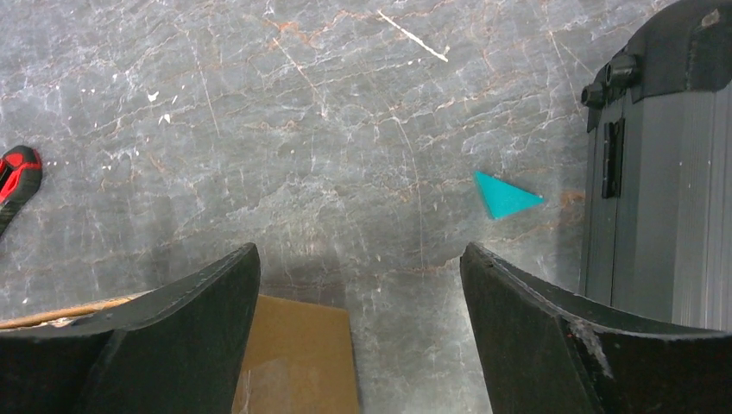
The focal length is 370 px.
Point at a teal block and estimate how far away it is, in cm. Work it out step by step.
Location: (507, 200)
Edges: (496, 218), (510, 185)
Apparent size = sqrt((510 - 496)^2 + (218 - 185)^2) = 36 px
Physical size: about 2.4 cm
Depth = focal length * physical size / apparent size = 370 * 2.4 / 36 = 24.7 cm
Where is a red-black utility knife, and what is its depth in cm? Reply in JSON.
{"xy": [22, 172], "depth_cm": 33.4}
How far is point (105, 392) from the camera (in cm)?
6.2
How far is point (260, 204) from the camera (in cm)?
30.5
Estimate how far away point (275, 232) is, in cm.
30.1
